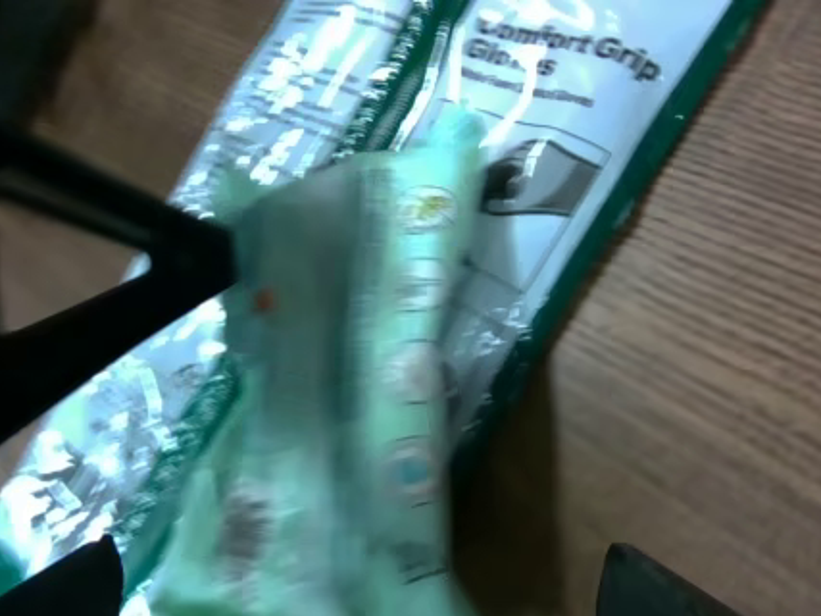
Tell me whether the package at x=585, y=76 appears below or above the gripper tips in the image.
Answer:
Above.
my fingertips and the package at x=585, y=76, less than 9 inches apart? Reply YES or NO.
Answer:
YES.
